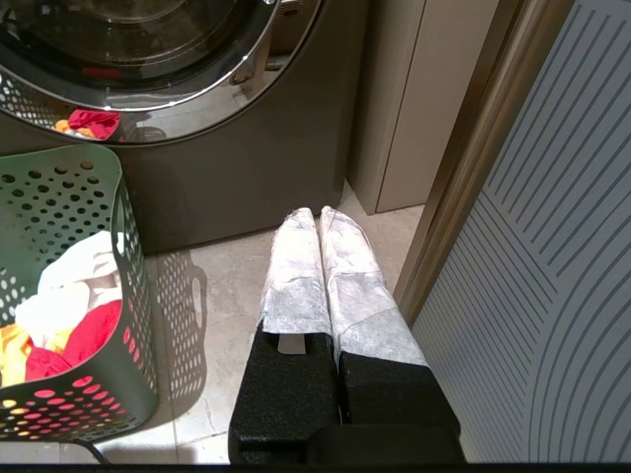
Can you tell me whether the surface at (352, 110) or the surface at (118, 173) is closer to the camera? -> the surface at (118, 173)
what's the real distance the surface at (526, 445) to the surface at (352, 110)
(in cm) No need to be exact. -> ~55 cm
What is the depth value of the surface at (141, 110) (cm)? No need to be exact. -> ~57 cm
